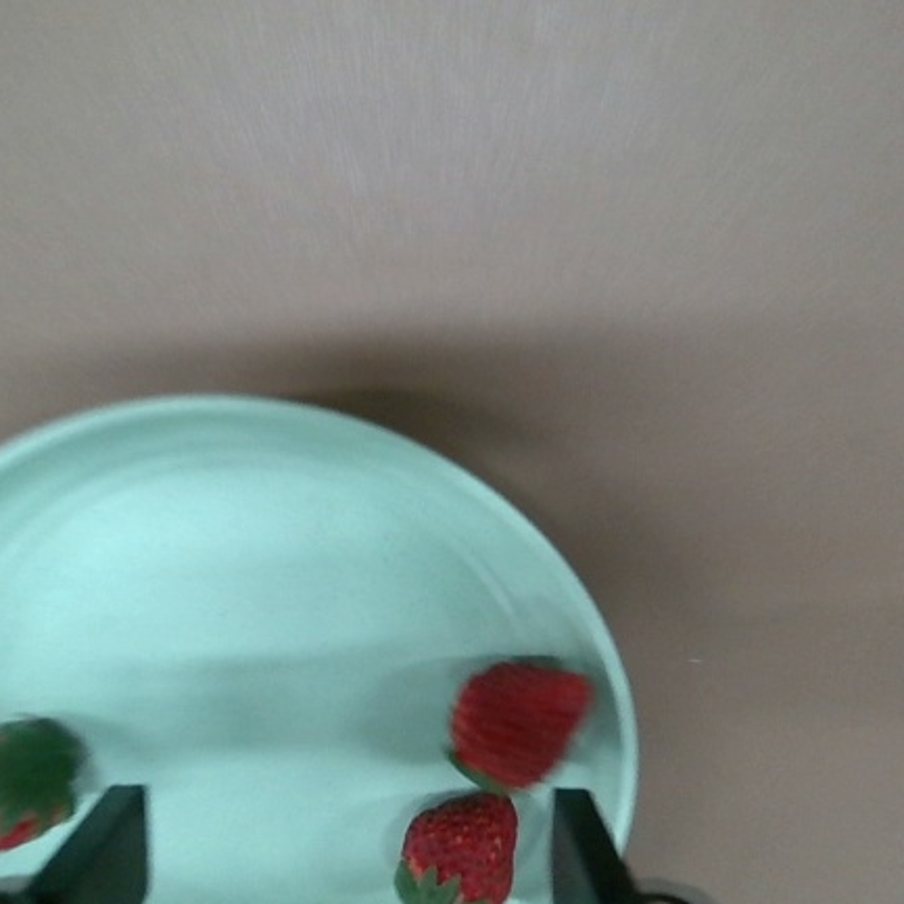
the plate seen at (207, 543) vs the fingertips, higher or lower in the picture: higher
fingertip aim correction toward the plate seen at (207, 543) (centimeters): left: 3.9, then up: 5.0
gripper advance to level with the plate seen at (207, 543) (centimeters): 4.5
